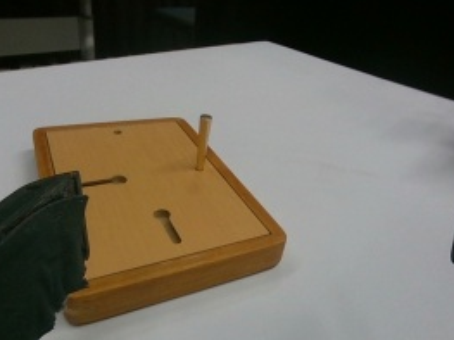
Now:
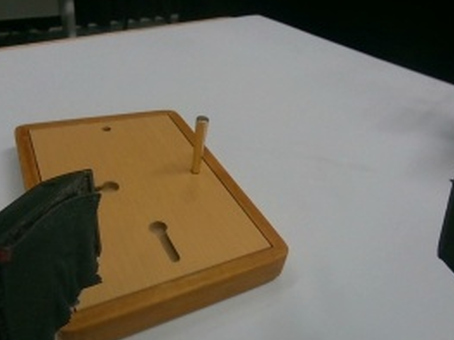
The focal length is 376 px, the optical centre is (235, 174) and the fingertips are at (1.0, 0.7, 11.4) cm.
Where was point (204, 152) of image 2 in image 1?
[207, 151]
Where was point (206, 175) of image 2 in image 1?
[209, 171]
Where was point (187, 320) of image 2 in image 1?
[187, 300]
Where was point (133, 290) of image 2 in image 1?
[136, 266]
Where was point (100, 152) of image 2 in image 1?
[111, 151]
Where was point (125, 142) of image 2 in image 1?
[134, 143]
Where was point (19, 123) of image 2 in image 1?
[37, 126]
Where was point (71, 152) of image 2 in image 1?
[84, 151]
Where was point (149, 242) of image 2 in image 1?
[153, 226]
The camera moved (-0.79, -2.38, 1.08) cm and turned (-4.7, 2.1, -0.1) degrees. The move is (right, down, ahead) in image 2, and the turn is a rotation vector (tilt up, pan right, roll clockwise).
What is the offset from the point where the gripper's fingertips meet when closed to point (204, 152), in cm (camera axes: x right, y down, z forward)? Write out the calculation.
Same point in image 1: (207, 151)
Lens distortion: small
With the camera's turn undone = (207, 151) rotated by (4.7, -2.1, 0.1) degrees = (193, 120)
Shift in y = 120 − 152 = -32 px
Pixels from centre = 120 − 174 = -54 px
Depth = (focal length × move down − pixels from centre × move ahead) ÷ shift = (376 × (-2.38) − (-54) × 1.08) ÷ (-32) = (-894.88 − (-58.32)) ÷ (-32) = -836.56 ÷ (-32) = 26.1 cm
Right of the camera = (x − centre x) × depth ÷ focal length = (204 − 235) × 26.1 ÷ 376 = -2.2 cm
Down from the camera = (y − centre y) × depth ÷ focal length = (152 − 174) × 26.1 ÷ 376 = -1.5 cm
Offset = (right, down, depth) − fingertips = (-2.2, -1.5, 26.1) − (1.0, 0.7, 11.4) = (-3.2, -2.2, 14.7) cm
Would the fingertips close on that exact spot? no
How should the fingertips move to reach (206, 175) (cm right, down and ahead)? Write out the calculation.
Same point in image 1: (209, 171)
Lens distortion: small
With the camera's turn undone = (209, 171) rotated by (4.7, -2.1, 0.1) degrees = (195, 140)
Shift in y = 140 − 175 = -35 px
Pixels from centre = 140 − 174 = -34 px
Depth = (focal length × move down − pixels from centre × move ahead) ÷ shift = (376 × (-2.38) − (-34) × 1.08) ÷ (-35) = (-894.88 − (-36.72)) ÷ (-35) = -858.16 ÷ (-35) = 24.5 cm
Right of the camera = (x − centre x) × depth ÷ focal length = (206 − 235) × 24.5 ÷ 376 = -1.9 cm
Down from the camera = (y − centre y) × depth ÷ focal length = (175 − 174) × 24.5 ÷ 376 = 0.1 cm
Offset = (right, down, depth) − fingertips = (-1.9, 0.1, 24.5) − (1.0, 0.7, 11.4) = (-2.9, -0.6, 13.1) cm
Would the fingertips close on that exact spot? no
